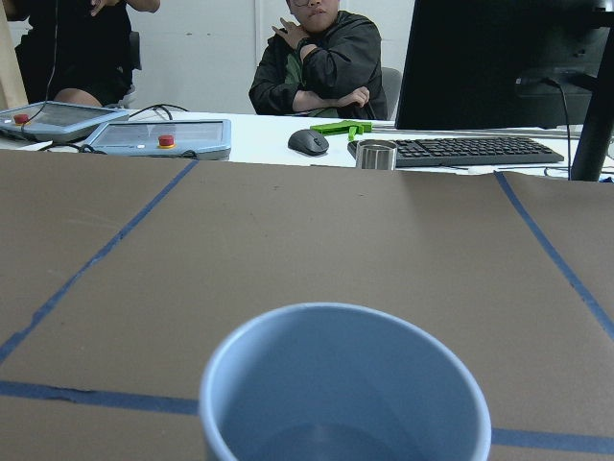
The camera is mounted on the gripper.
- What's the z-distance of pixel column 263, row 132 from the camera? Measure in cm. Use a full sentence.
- The camera sees pixel column 263, row 132 at a depth of 109.4 cm.
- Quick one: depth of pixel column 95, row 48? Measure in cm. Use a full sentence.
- Pixel column 95, row 48 has a depth from the camera of 151.3 cm.
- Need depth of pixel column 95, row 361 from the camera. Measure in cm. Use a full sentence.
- Pixel column 95, row 361 lies at roughly 27.2 cm from the camera.
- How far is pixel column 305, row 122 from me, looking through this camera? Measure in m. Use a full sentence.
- The distance from the camera to pixel column 305, row 122 is 1.194 m.
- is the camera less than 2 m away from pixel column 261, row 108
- yes
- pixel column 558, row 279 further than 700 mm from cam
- no
